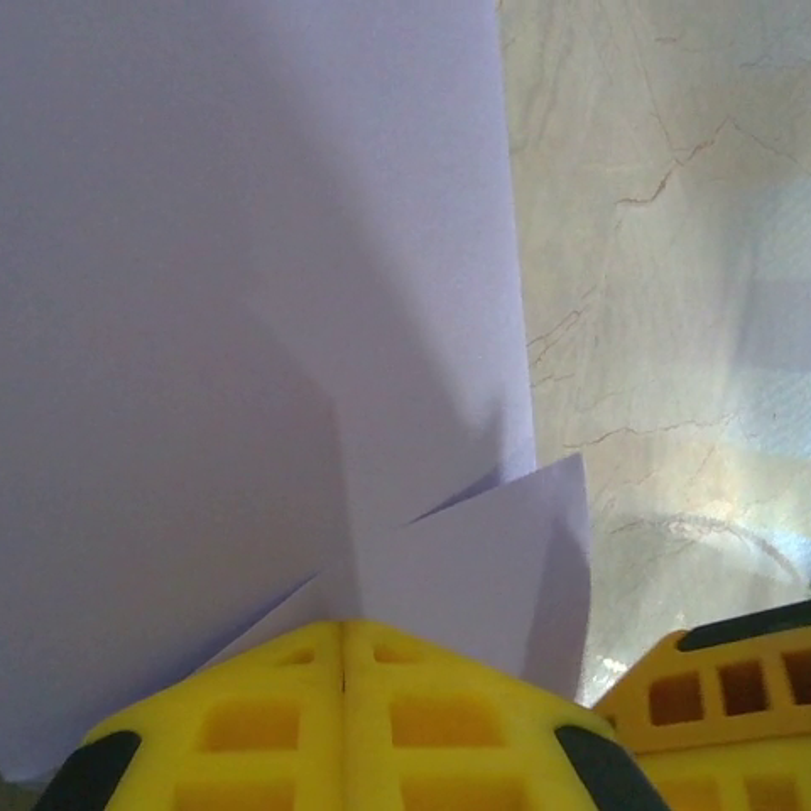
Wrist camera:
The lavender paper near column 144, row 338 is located 2 in from the end effector's fingertips.
